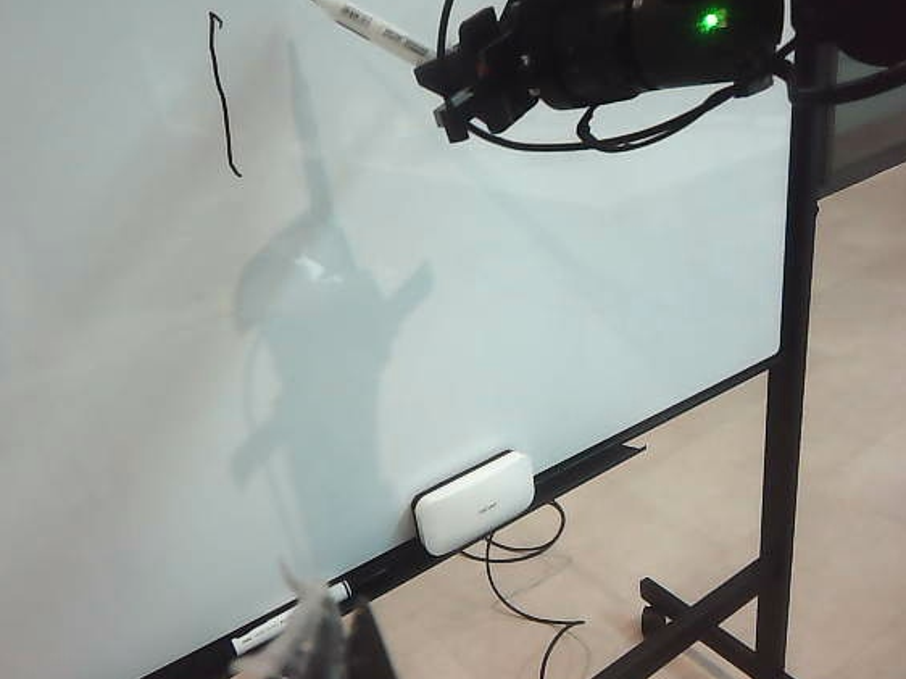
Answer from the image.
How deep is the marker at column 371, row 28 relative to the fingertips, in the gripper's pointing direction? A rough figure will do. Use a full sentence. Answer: In the gripper's forward direction, the gap from the tips to the marker at column 371, row 28 measures 45 cm.
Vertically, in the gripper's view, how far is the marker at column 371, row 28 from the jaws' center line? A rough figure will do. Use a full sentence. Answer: According to the wrist camera, the marker at column 371, row 28 sits relative to the claw's center line at 2 cm up.
